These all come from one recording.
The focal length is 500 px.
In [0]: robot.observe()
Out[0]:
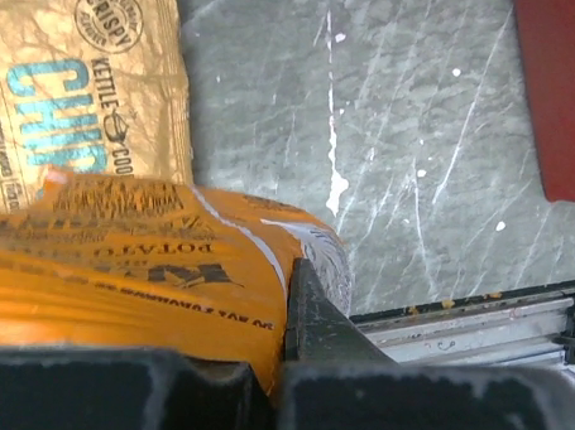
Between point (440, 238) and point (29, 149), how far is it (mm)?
356 millimeters.
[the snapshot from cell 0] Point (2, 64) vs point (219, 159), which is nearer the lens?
Point (2, 64).
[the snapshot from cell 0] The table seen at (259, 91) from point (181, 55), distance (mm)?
66 millimeters.
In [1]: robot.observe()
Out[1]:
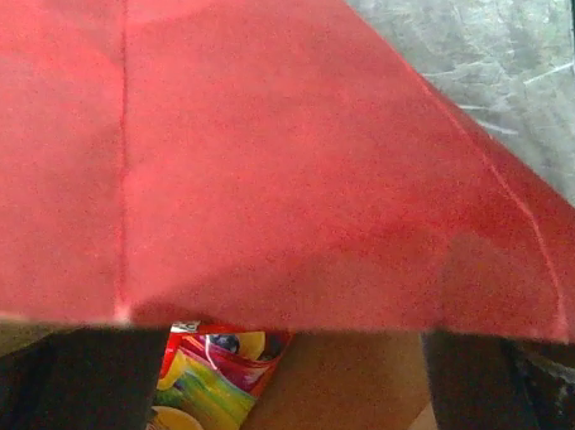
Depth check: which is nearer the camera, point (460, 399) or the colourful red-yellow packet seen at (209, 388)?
Point (460, 399).
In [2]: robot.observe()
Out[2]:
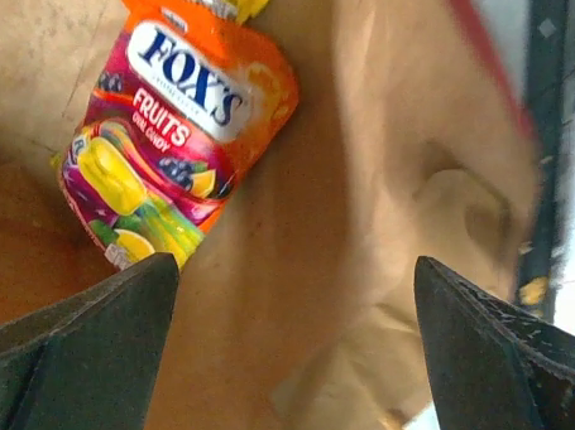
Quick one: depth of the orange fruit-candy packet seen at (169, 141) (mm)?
269 millimeters.
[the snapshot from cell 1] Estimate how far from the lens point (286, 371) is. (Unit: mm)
250 millimeters.
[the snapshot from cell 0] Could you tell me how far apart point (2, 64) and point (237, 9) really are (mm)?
170 millimeters.
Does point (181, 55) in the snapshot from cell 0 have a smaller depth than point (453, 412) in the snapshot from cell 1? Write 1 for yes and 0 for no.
0
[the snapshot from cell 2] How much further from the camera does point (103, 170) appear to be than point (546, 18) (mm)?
76 millimeters.
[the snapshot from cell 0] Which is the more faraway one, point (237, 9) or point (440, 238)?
Point (440, 238).
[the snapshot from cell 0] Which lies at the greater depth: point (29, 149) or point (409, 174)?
Point (409, 174).
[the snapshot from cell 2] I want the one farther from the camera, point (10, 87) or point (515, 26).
Point (10, 87).
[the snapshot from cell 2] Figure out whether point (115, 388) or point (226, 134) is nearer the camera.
Point (115, 388).
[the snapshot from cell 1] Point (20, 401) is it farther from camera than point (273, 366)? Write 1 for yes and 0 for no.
0
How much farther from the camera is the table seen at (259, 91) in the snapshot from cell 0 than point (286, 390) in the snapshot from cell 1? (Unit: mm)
157 millimeters.
